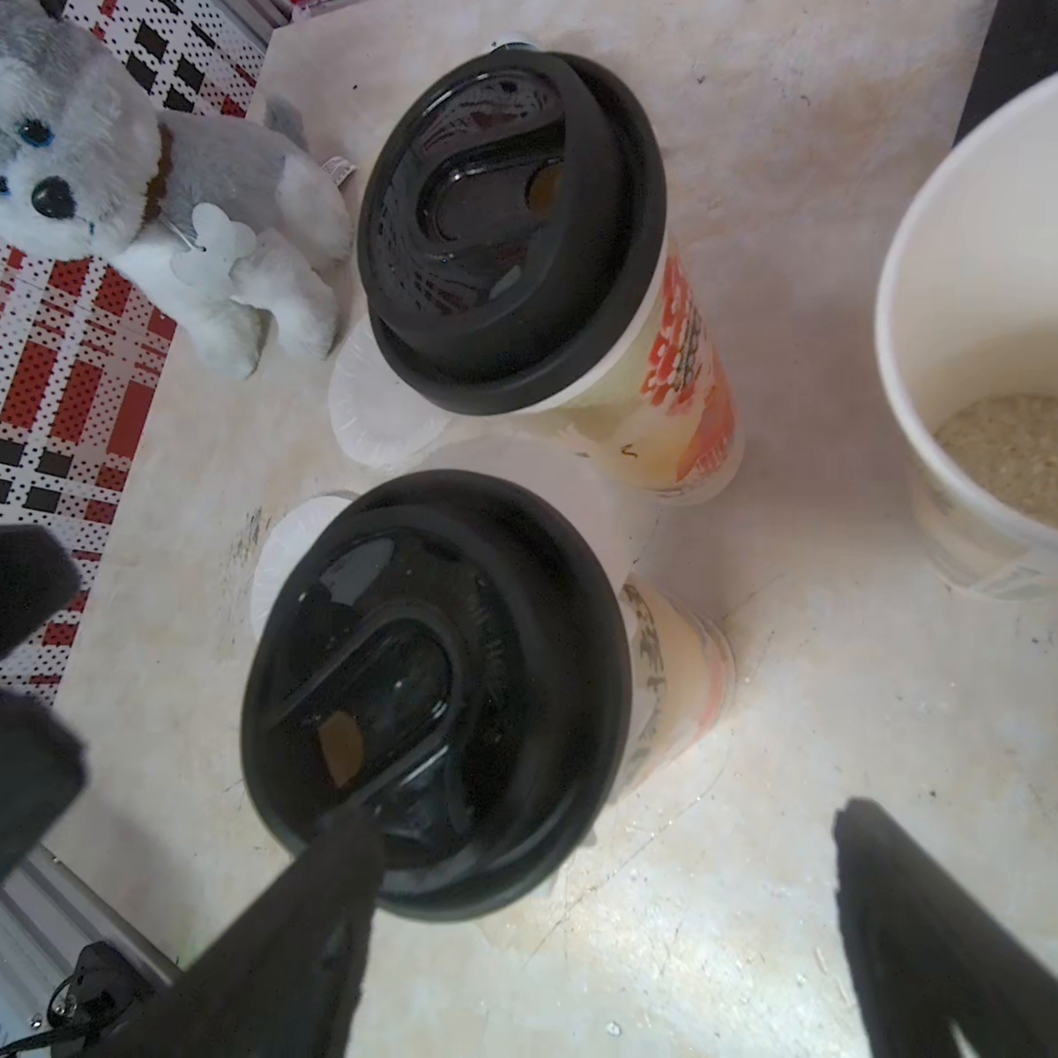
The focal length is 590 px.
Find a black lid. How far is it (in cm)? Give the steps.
Position in the image: (434, 687)
Edge pixels: (280, 589), (608, 795)
Size in the image = sqrt((608 - 280)**2 + (795 - 589)**2) = 387 px
Real size ~ 8.6 cm
Depth = focal length * real size / size in the image = 590 * 8.6 / 387 = 13.1 cm
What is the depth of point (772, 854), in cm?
25.5
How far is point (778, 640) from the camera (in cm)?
27.2
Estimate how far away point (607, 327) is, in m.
0.143
